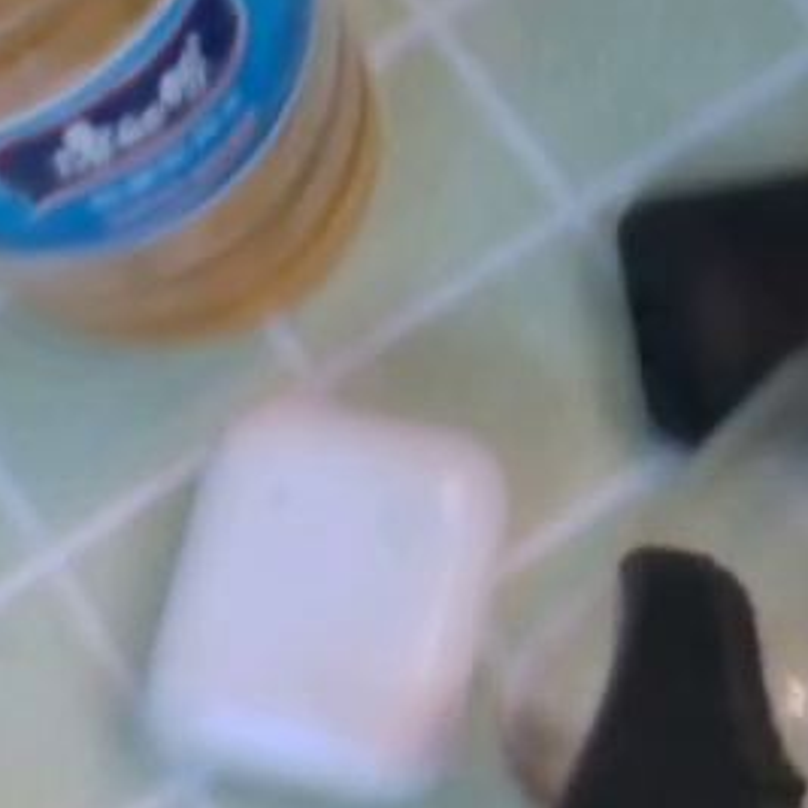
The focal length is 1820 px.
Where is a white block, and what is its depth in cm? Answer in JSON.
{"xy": [313, 661], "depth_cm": 24.8}
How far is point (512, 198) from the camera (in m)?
0.279
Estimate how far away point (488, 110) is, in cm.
28.3
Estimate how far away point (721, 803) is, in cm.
8.0
